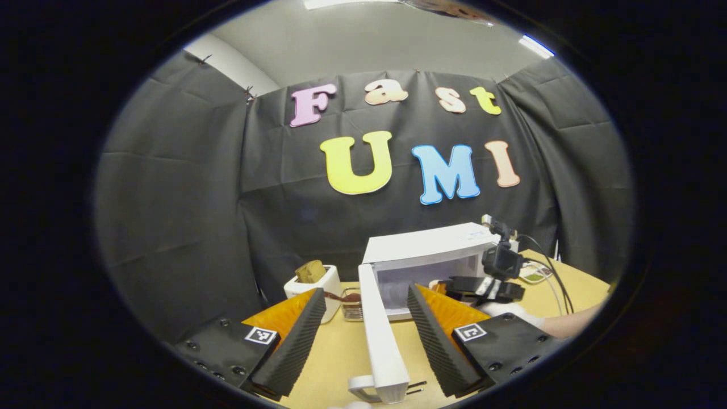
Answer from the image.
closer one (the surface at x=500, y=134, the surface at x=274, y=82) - the surface at x=500, y=134
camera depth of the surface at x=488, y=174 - 0.826 metres
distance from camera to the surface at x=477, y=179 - 0.829 metres
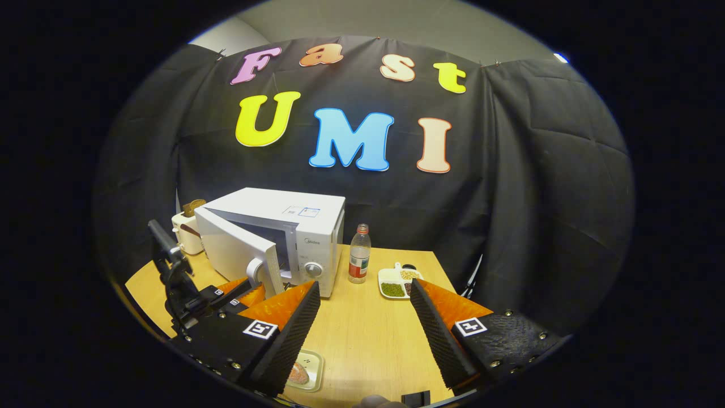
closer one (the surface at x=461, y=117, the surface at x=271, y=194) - the surface at x=271, y=194
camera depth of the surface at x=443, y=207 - 0.757 metres
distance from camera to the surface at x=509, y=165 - 0.609 metres
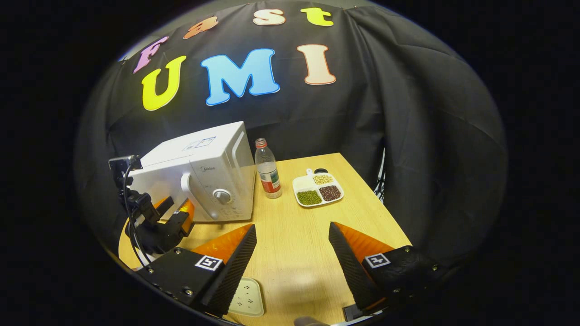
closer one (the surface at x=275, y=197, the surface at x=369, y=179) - the surface at x=275, y=197
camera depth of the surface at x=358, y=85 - 0.557 metres
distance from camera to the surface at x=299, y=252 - 0.288 metres
